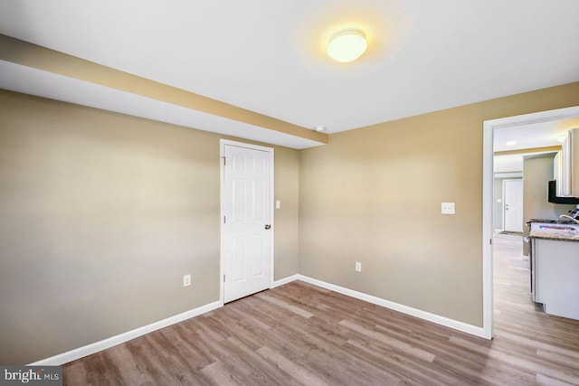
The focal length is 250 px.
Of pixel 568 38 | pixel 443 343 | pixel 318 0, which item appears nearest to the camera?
pixel 318 0

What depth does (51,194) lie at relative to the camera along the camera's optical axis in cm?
206

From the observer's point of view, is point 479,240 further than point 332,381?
Yes

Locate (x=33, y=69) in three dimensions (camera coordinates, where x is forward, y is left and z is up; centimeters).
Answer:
(158, 161, 78)

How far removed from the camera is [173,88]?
2.19 meters

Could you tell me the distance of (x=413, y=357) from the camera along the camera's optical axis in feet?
7.14

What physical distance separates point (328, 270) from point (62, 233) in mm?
3118

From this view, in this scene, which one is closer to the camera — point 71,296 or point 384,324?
point 71,296

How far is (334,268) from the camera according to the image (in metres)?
3.73

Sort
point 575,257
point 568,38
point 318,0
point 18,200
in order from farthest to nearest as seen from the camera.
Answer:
1. point 575,257
2. point 18,200
3. point 568,38
4. point 318,0

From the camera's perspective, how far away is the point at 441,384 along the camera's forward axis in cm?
186

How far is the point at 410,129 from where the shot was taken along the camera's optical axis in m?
2.98

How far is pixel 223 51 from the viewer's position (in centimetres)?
168

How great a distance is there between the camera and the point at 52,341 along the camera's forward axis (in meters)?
2.05

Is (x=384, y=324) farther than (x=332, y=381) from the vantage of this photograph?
Yes

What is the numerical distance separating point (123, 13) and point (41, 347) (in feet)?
8.27

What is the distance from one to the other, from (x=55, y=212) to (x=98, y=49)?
137 centimetres

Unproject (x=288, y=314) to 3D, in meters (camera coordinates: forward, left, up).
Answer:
(2.98, 0.02, -1.43)

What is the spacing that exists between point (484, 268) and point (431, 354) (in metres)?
0.97

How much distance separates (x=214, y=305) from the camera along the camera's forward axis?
310 cm

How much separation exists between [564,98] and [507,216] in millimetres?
8951

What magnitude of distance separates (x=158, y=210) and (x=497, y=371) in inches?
131

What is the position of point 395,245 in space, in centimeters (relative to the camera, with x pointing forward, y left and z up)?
(309, -130, -64)
